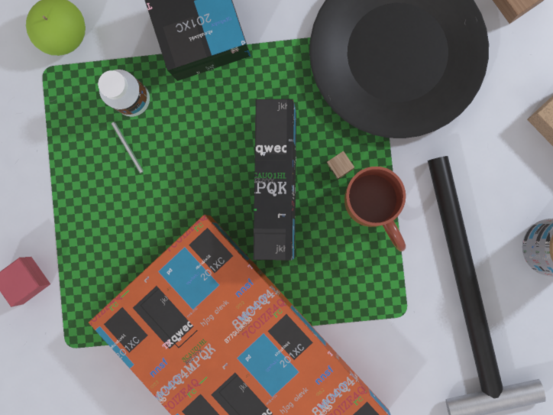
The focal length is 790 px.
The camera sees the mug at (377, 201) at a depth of ninety-four centimetres.
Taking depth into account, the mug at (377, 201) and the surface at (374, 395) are twenty-three centimetres apart.
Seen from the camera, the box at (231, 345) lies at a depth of ninety centimetres.
